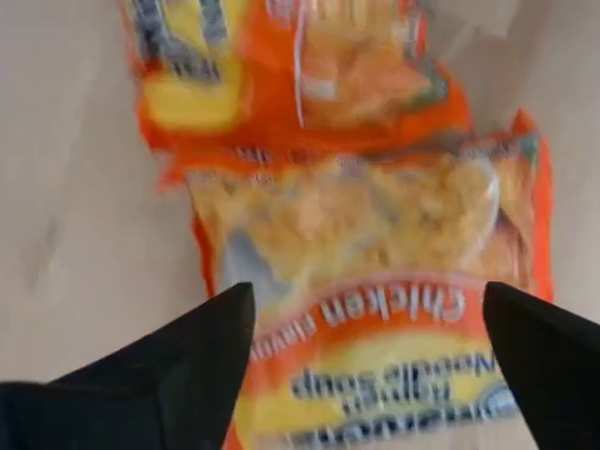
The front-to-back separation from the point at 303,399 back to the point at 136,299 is 1.5 inches.
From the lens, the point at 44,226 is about 6.2 inches away.
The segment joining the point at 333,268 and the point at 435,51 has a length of 4.0 inches.
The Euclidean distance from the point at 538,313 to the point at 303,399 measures 2.8 inches.
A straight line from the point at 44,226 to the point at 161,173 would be 1.8 inches long.
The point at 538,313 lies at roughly 3.2 inches from the camera.
